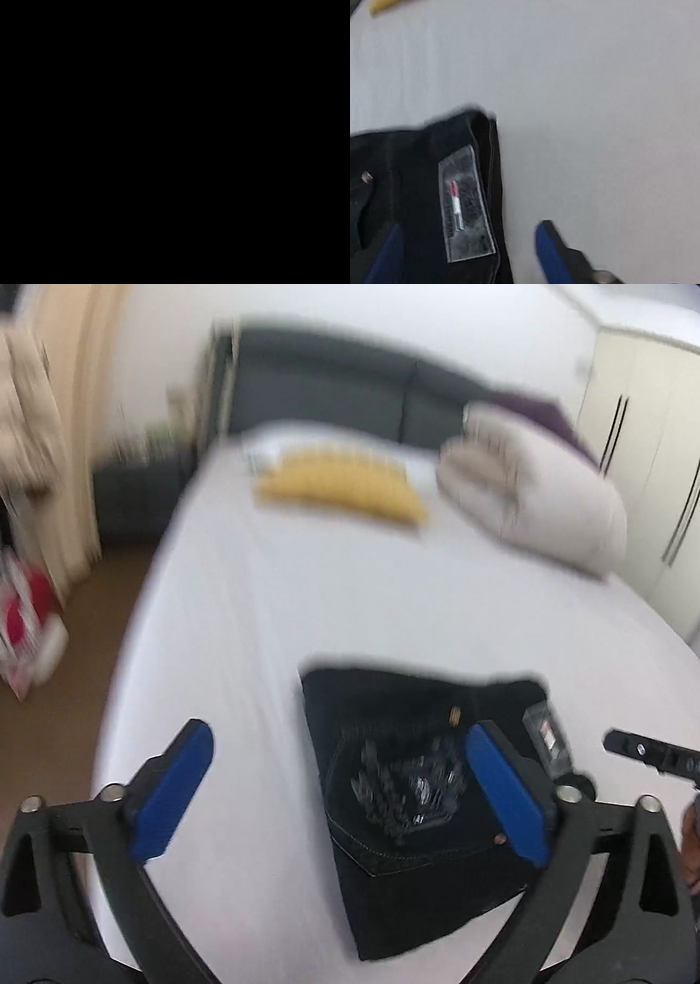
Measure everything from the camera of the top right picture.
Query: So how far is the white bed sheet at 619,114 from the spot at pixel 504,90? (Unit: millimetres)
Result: I'd say 133 millimetres.
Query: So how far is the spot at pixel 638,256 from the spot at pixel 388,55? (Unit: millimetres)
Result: I'd say 501 millimetres.
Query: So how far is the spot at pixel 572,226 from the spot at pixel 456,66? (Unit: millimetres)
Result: I'd say 269 millimetres.
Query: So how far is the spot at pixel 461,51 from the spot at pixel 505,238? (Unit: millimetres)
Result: I'd say 291 millimetres.
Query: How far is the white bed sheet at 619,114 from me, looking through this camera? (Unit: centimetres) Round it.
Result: About 26 centimetres.
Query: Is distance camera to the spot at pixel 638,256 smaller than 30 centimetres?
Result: Yes.
